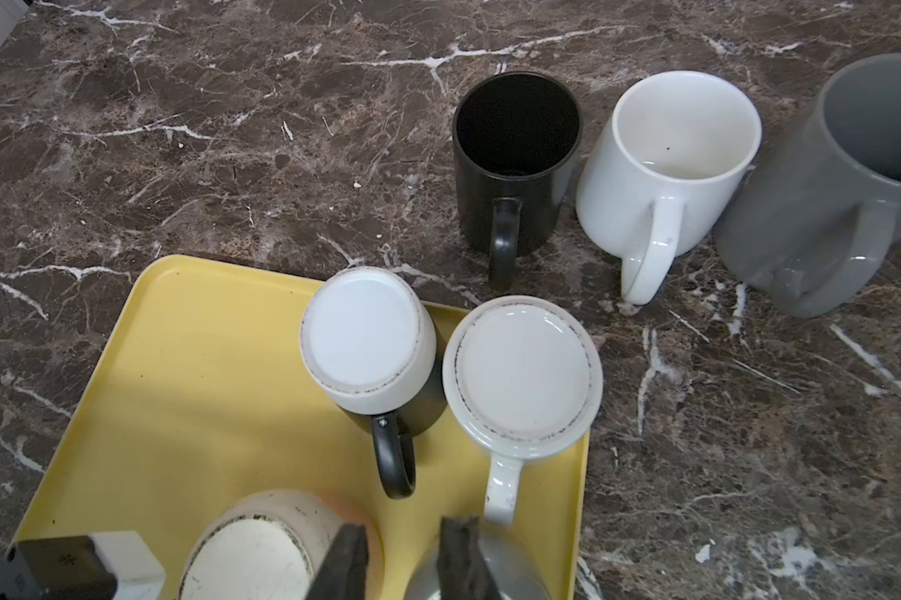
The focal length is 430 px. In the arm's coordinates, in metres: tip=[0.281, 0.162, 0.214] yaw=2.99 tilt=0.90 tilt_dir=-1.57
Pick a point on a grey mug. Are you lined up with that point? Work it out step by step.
Grey mug: pixel (893, 148)
Going straight down, the gripper lands at: (455, 517)
Error right in the image ~ 0.263 m
Error up in the image ~ 0.180 m
Image right, in the arm's axes = (cos(yaw), sin(yaw)) = (cos(2.99), sin(2.99)) = (-0.989, 0.151)
Image up, in the arm's axes = (-sin(yaw), cos(yaw)) = (-0.151, -0.989)
Move = error right * image right + error up * image up = 0.263 * (-0.989, 0.151) + 0.180 * (-0.151, -0.989) = (-0.287, -0.138) m
Goal = tip + move = (0.281, 0.162) + (-0.287, -0.138) = (-0.006, 0.024) m
Distance to move = sqrt((-0.287)**2 + (-0.138)**2) = 0.318 m
Lined up (within 0.02 m)? 0.318 >= 0.02, so no
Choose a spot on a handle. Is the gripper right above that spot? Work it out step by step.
Handle: pixel (645, 269)
Going straight down, the gripper lands at: (455, 517)
Error right in the image ~ 0.125 m
Error up in the image ~ 0.129 m
Image right, in the arm's axes = (cos(yaw), sin(yaw)) = (cos(2.99), sin(2.99)) = (-0.989, 0.151)
Image up, in the arm's axes = (-sin(yaw), cos(yaw)) = (-0.151, -0.989)
Move = error right * image right + error up * image up = 0.125 * (-0.989, 0.151) + 0.129 * (-0.151, -0.989) = (-0.143, -0.109) m
Goal = tip + move = (0.281, 0.162) + (-0.143, -0.109) = (0.138, 0.053) m
Distance to move = sqrt((-0.143)**2 + (-0.109)**2) = 0.180 m
Lined up (within 0.02 m)? 0.180 >= 0.02, so no
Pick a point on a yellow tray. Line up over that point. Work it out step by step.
Yellow tray: pixel (207, 422)
Going straight down, the gripper lands at: (455, 517)
Error right in the image ~ -0.188 m
Error up in the image ~ 0.062 m
Image right, in the arm's axes = (cos(yaw), sin(yaw)) = (cos(2.99), sin(2.99)) = (-0.989, 0.151)
Image up, in the arm's axes = (-sin(yaw), cos(yaw)) = (-0.151, -0.989)
Move = error right * image right + error up * image up = -0.188 * (-0.989, 0.151) + 0.062 * (-0.151, -0.989) = (0.177, -0.090) m
Goal = tip + move = (0.281, 0.162) + (0.177, -0.090) = (0.458, 0.072) m
Distance to move = sqrt(0.177**2 + (-0.090)**2) = 0.199 m
Lined up before the move (within 0.02 m)? 0.199 >= 0.02, so no
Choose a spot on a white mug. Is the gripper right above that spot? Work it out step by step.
White mug: pixel (670, 158)
Going straight down, the gripper lands at: (455, 517)
Error right in the image ~ 0.180 m
Error up in the image ~ 0.235 m
Image right, in the arm's axes = (cos(yaw), sin(yaw)) = (cos(2.99), sin(2.99)) = (-0.989, 0.151)
Image up, in the arm's axes = (-sin(yaw), cos(yaw)) = (-0.151, -0.989)
Move = error right * image right + error up * image up = 0.180 * (-0.989, 0.151) + 0.235 * (-0.151, -0.989) = (-0.214, -0.205) m
Goal = tip + move = (0.281, 0.162) + (-0.214, -0.205) = (0.067, -0.043) m
Distance to move = sqrt((-0.214)**2 + (-0.205)**2) = 0.296 m
Lined up (within 0.02 m)? 0.296 >= 0.02, so no
